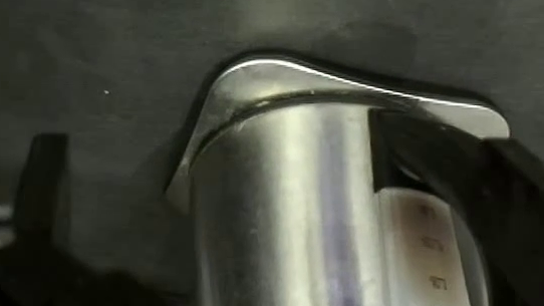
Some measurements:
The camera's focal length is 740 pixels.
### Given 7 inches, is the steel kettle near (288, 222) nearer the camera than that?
No.

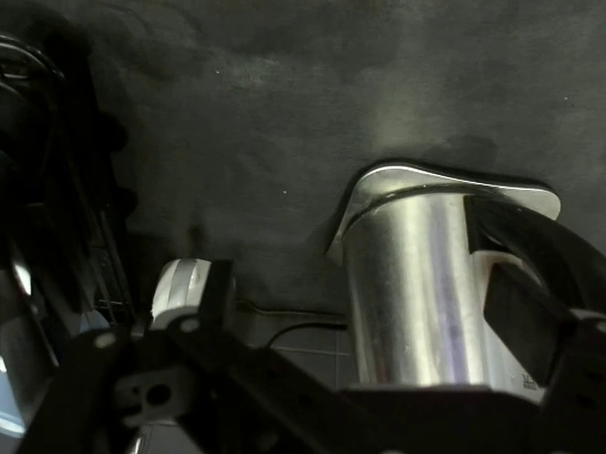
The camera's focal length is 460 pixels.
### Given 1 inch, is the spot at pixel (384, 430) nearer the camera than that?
No.

